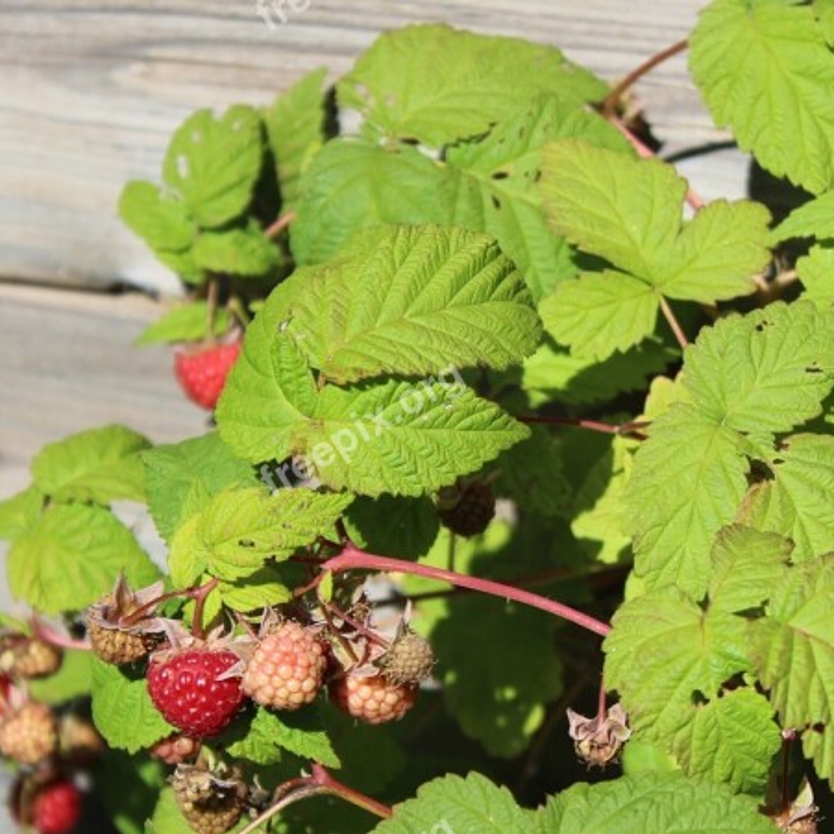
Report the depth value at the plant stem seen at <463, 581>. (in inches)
The plant stem seen at <463, 581> sits about 17.0in away.
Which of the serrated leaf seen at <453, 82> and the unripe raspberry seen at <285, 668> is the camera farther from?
Farther: the serrated leaf
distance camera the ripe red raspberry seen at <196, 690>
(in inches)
The camera is 16.5in from the ripe red raspberry seen at <196, 690>.
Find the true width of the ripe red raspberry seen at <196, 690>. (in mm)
It measures about 19mm.
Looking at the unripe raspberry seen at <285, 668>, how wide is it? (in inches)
0.7in
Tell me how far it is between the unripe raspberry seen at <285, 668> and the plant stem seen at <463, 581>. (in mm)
It comes to 43mm.
